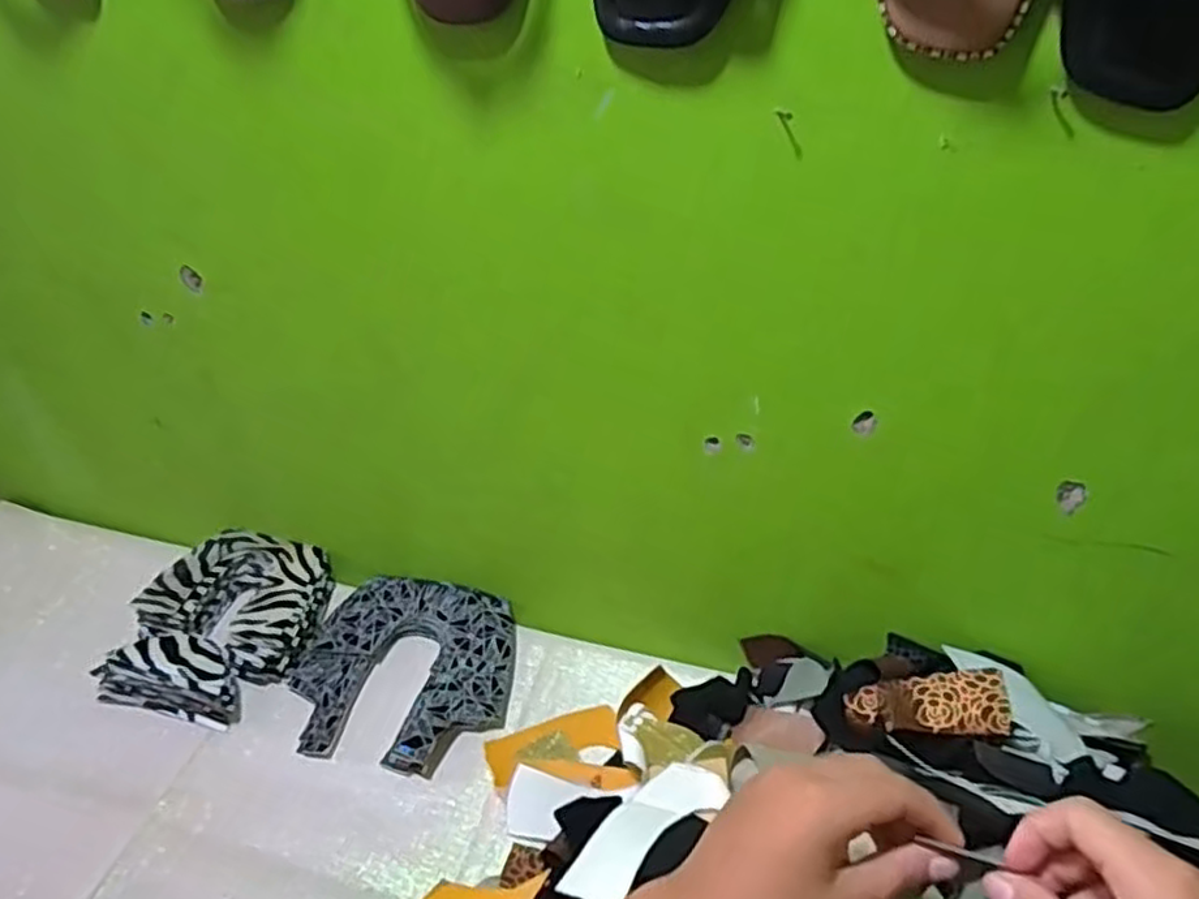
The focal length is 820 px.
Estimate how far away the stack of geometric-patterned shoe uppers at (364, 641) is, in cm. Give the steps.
Opposite edges: (286, 682), (513, 682)
True span ≈ 21.0 cm
Span in pixels = 513 - 286 = 227 px
Depth = focal length × true span / span in pixels = 820 × 21.0 / 227 = 75.9 cm
